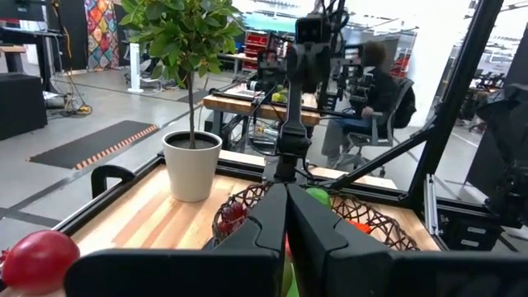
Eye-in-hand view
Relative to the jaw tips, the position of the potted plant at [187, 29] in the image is higher.
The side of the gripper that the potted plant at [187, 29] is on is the left.
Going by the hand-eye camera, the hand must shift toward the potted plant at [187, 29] up.
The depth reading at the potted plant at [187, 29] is 0.455 m.
